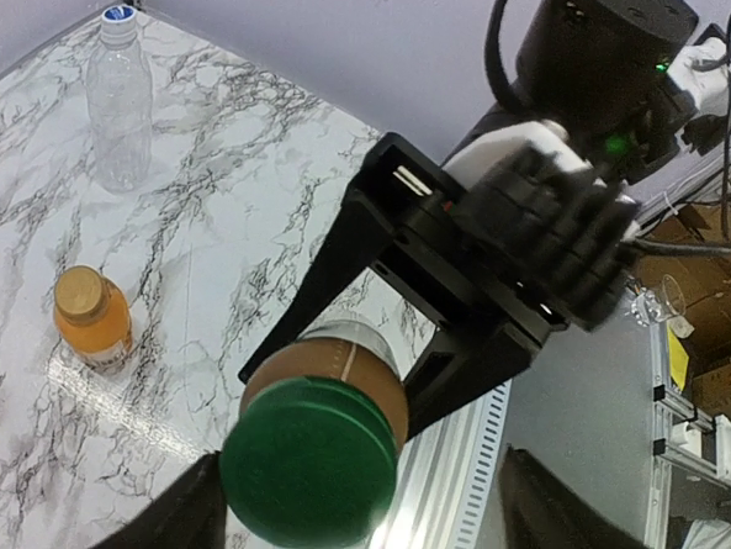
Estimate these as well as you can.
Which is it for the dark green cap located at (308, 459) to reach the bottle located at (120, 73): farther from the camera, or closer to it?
farther
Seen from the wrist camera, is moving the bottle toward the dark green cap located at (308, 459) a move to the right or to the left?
right
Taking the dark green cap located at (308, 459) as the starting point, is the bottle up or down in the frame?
up
